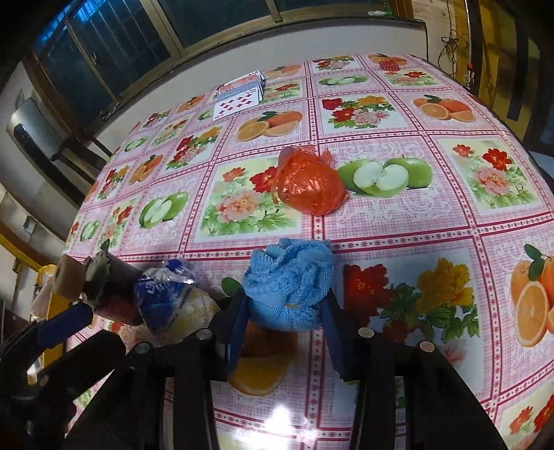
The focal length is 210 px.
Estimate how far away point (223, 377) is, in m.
0.069
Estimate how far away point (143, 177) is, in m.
0.300
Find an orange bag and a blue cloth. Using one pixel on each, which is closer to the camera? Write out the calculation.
Orange bag: pixel (308, 183), depth ≈ 13.9 cm
Blue cloth: pixel (289, 284), depth ≈ 10.1 cm
Comparison: 10.1 < 13.9
Answer: blue cloth
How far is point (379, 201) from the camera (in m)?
0.149
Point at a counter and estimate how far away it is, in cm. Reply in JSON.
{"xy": [450, 215], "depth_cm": 12.2}
